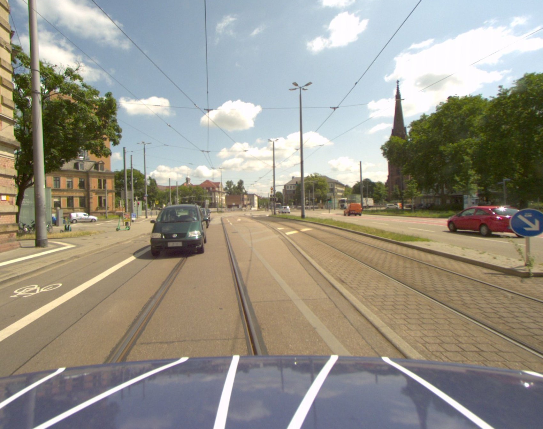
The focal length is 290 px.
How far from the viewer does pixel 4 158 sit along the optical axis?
30.6ft

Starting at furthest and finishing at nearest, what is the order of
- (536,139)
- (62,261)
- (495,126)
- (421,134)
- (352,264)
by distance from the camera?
1. (421,134)
2. (495,126)
3. (536,139)
4. (62,261)
5. (352,264)

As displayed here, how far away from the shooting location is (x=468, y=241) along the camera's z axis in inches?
517

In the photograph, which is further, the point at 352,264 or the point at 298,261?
the point at 298,261

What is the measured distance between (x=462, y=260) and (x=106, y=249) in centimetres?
1233

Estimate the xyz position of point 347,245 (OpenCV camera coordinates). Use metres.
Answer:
(2.84, 1.18, 11.73)

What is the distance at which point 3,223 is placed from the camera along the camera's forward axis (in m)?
9.25

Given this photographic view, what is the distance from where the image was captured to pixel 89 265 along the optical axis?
833 cm

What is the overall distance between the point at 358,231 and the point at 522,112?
134 ft

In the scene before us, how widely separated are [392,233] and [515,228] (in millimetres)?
8126

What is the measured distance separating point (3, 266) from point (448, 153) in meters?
54.4

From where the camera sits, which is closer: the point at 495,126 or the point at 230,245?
the point at 230,245

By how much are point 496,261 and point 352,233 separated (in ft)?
28.8

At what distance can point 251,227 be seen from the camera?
22005 millimetres

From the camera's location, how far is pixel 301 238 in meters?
14.1

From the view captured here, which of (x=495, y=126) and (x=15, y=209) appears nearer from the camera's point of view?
(x=15, y=209)

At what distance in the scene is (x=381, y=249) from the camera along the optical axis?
10451 millimetres

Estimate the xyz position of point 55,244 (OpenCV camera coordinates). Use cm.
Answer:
(-1009, 140, 1237)

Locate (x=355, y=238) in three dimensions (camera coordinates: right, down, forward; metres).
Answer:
(3.74, 1.08, 14.04)

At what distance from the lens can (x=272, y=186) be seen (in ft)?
157

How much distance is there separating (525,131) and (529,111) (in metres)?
3.20

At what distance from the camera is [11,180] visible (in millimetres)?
9667

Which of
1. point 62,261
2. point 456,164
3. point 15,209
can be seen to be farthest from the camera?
point 456,164
